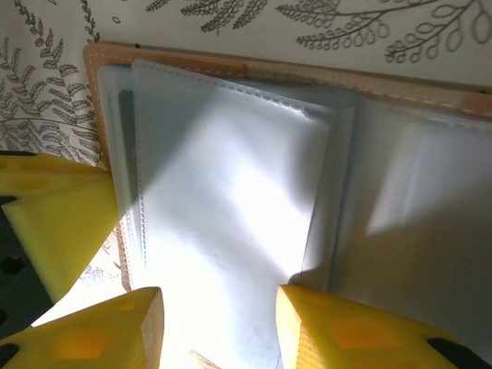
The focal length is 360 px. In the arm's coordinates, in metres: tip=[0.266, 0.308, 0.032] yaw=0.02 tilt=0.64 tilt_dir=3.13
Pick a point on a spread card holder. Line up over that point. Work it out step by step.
Spread card holder: pixel (196, 61)
Spot straight below the gripper: (240, 283)
Offset right in the image ≈ -0.020 m
Offset up in the image ≈ 0.058 m
Image right, in the arm's axes = (cos(yaw), sin(yaw)) = (cos(0.02), sin(0.02)) = (1.000, 0.020)
Image up, in the arm's axes = (-sin(yaw), cos(yaw)) = (-0.020, 1.000)
Move = offset right * image right + offset up * image up = -0.020 * (1.000, 0.020) + 0.058 * (-0.020, 1.000) = (-0.021, 0.058) m
New position = tip + move = (0.266, 0.308) + (-0.021, 0.058) = (0.245, 0.366) m
Length of the move = sqrt((-0.021)^2 + 0.058^2) = 0.062 m
Lined up already (within 0.02 m)? 0.062 >= 0.02, so no
